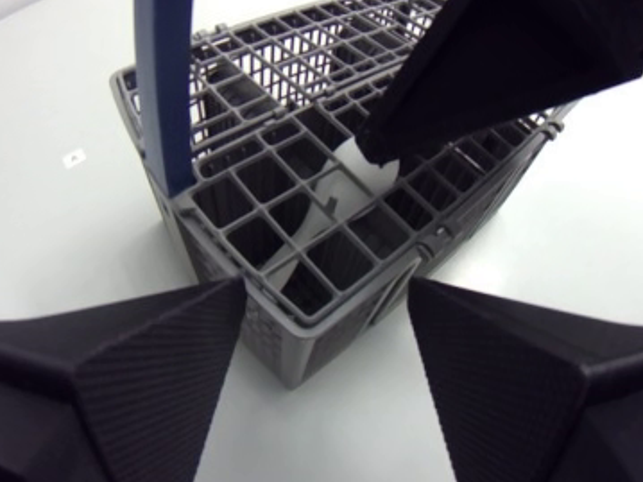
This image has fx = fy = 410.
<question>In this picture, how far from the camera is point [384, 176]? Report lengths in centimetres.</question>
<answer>14.6 centimetres</answer>
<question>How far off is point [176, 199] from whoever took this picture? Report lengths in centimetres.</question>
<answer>12.7 centimetres</answer>
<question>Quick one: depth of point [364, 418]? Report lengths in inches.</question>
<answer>8.3 inches</answer>
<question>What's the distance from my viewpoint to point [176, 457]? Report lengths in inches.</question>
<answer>2.8 inches</answer>
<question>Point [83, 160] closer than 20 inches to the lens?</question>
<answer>yes</answer>
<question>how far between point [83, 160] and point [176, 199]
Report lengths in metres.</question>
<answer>0.211 metres</answer>
